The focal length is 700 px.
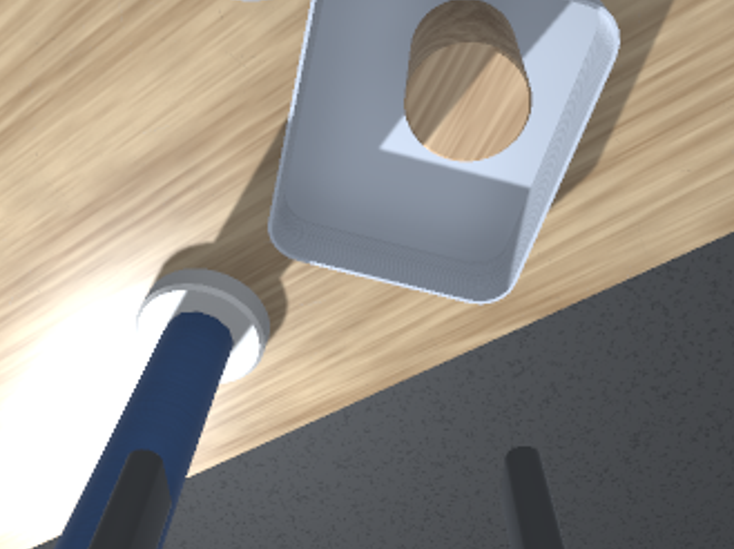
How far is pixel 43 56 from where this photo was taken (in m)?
0.396

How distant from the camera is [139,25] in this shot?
0.380 m

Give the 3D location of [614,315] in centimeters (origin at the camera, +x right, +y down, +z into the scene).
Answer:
(45.7, 7.6, 128.7)

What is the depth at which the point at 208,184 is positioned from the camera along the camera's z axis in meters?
0.436

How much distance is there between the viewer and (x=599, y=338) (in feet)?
4.332

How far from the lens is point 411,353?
504 millimetres

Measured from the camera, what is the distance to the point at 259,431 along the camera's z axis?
56.6 centimetres

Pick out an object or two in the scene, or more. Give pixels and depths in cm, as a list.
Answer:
- tray (367, 143): 40.7 cm
- cylinder (467, 81): 30.0 cm

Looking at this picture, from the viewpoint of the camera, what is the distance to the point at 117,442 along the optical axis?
37.9 cm

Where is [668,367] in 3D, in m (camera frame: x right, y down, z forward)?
(0.579, 0.177, 1.347)

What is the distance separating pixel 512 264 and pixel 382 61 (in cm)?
14.2

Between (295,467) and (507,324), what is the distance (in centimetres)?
122.9

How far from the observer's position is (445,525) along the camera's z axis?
66.53 inches
